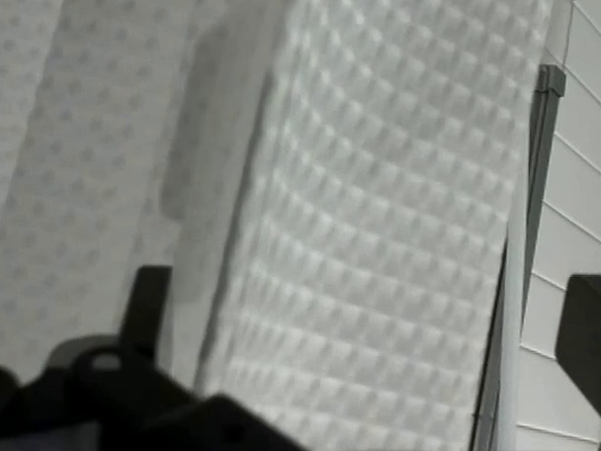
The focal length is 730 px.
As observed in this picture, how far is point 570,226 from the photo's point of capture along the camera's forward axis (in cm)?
78.9

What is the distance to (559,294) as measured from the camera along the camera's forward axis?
77.7cm

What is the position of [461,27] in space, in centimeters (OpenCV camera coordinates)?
(4.5, -5.6, 21.0)

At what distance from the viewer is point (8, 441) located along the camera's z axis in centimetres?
10.2

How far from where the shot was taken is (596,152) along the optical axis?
0.83m

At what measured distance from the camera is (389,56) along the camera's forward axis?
0.656ft

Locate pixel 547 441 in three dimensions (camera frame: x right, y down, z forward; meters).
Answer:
(0.248, 0.219, 0.761)

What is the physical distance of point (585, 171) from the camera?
809mm

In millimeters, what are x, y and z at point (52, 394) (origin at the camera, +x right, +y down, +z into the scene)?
(-39, 26, 110)

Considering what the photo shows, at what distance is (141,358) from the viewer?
0.377ft

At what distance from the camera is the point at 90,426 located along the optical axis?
109mm

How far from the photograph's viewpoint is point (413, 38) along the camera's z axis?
0.666 feet
